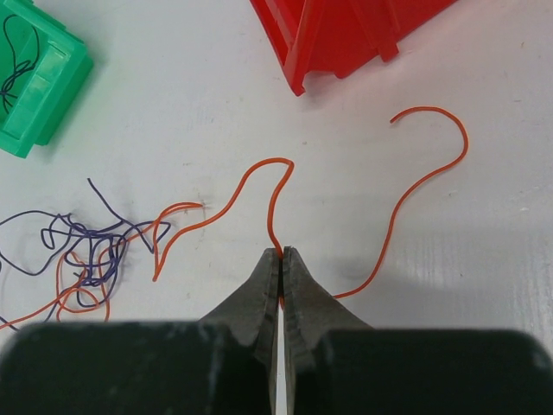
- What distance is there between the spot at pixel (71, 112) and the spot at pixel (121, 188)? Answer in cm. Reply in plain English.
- Straight-line distance, the spot at pixel (71, 112) to the spot at pixel (121, 188): 12.6 centimetres.
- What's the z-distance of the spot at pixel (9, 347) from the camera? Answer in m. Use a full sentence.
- From the lens, the spot at pixel (9, 347) is about 0.031 metres away.
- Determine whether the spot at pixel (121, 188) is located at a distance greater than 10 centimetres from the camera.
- yes
